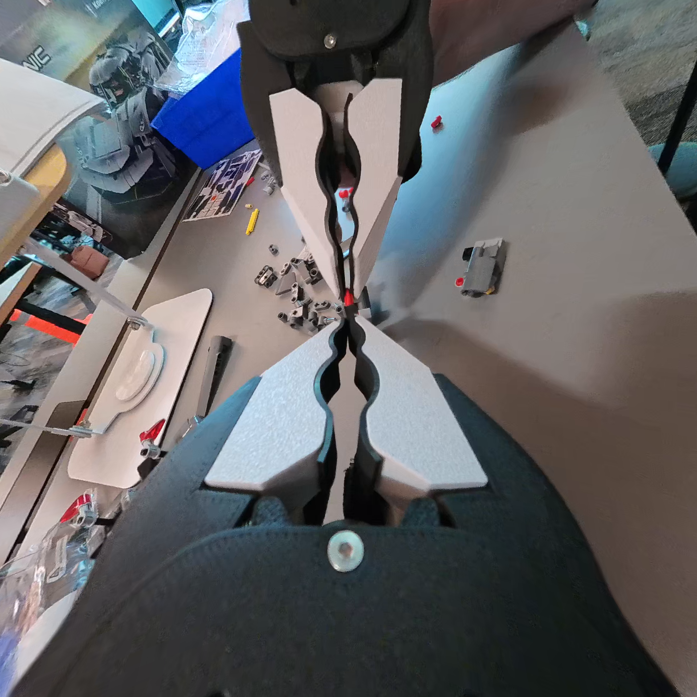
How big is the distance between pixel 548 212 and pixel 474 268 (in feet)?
0.217

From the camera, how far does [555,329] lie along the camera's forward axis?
156 mm

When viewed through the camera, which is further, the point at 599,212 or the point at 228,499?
the point at 599,212

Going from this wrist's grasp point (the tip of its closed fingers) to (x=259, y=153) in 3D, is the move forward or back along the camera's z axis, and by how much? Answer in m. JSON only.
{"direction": "forward", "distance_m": 0.320}

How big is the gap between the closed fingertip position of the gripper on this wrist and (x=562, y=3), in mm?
321

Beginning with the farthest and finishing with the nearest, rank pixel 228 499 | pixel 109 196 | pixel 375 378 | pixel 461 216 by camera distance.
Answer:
pixel 109 196, pixel 461 216, pixel 375 378, pixel 228 499

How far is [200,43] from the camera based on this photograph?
505 mm

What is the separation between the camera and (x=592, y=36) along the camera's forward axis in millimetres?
1289

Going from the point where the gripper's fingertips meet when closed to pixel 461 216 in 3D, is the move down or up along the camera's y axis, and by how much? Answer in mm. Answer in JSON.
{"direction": "up", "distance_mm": 84}

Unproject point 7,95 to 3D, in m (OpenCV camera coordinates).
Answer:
(-0.312, -0.231, 0.267)

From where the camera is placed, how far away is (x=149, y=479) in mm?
64

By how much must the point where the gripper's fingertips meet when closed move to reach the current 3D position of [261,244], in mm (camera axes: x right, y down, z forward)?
(-104, -109, 198)

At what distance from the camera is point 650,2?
121.5cm

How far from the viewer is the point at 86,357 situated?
46.8 centimetres

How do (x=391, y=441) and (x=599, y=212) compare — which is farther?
(x=599, y=212)

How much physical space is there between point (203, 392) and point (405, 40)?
0.907ft

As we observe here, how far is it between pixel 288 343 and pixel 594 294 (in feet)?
0.682

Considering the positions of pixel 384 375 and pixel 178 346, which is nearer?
pixel 384 375

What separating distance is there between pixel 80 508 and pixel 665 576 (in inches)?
12.21

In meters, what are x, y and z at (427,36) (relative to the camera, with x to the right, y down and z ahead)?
(0.035, -0.138, 0.130)

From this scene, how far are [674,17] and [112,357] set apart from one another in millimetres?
2156

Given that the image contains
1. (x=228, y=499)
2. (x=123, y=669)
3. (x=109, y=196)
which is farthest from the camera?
(x=109, y=196)

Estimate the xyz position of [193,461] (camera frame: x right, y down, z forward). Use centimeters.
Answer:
(-3.6, 2.6, 6.8)

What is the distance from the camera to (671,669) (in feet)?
0.312

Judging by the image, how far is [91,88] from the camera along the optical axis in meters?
0.477

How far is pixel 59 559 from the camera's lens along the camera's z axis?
23.9 cm

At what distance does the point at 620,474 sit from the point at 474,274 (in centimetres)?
11.6
